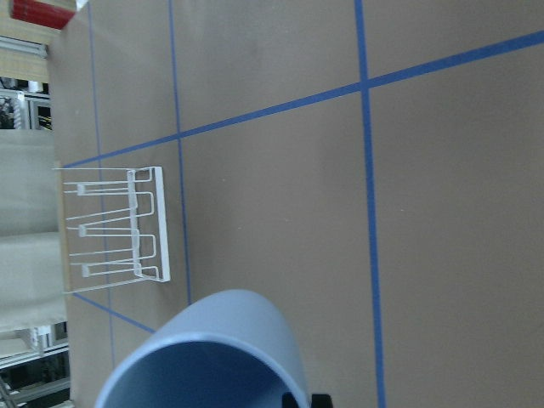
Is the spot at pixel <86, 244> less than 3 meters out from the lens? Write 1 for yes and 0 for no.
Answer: 1
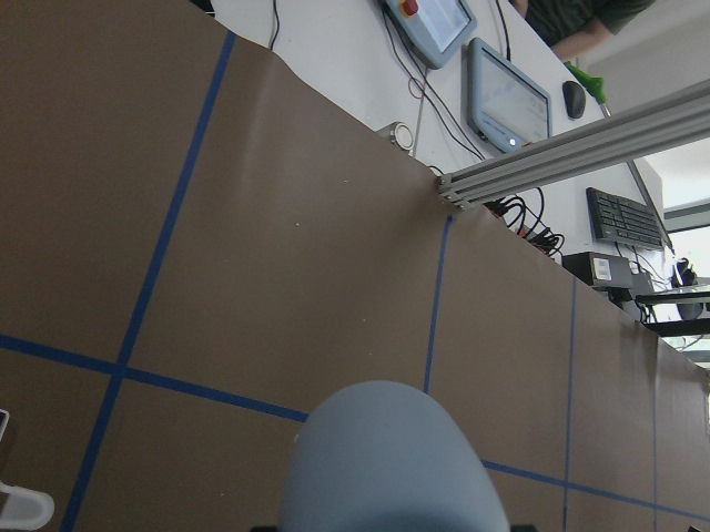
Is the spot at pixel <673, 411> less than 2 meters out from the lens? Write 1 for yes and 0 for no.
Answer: 1
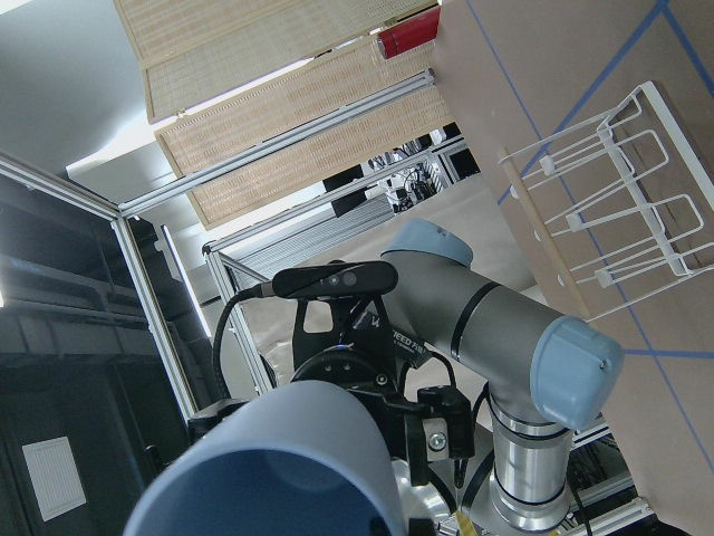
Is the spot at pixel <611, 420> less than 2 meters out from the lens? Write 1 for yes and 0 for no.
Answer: 1
